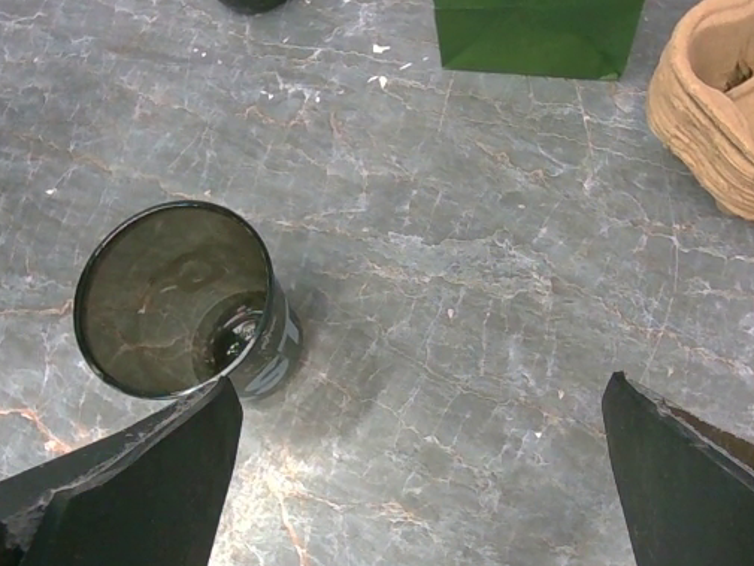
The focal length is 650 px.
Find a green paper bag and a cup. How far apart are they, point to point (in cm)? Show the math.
Green paper bag: pixel (533, 17), depth ≈ 34.5 cm
Cup: pixel (185, 320), depth ≈ 33.0 cm
Difference across the image ≈ 24.3 cm
Depth difference = 34.5 - 33.0 = 1.5 cm
Distance = sqrt(difference across the image^2 + depth difference^2) = sqrt(24.3^2 + 1.5^2) = 24.3 cm
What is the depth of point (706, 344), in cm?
33.5
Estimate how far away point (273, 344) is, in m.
0.291
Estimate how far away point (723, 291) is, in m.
0.342
